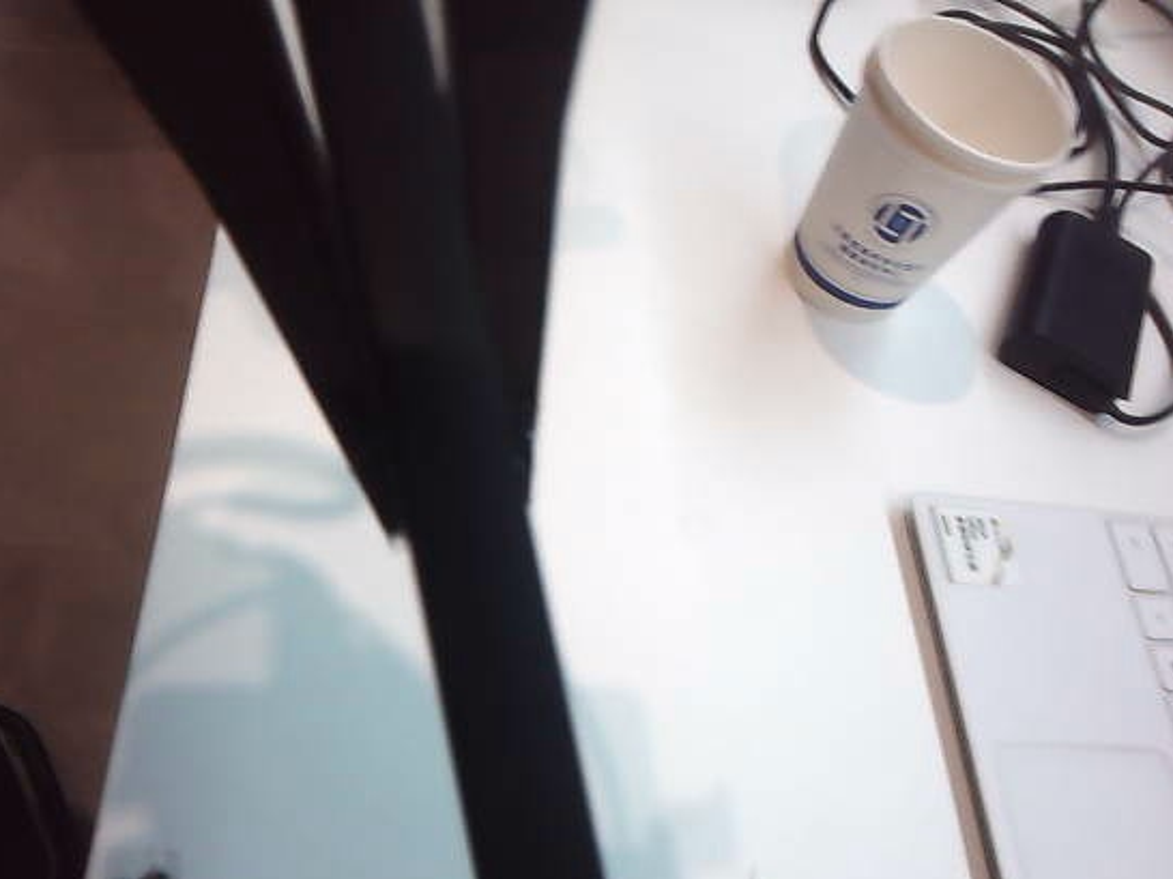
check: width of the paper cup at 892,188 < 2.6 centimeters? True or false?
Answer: false
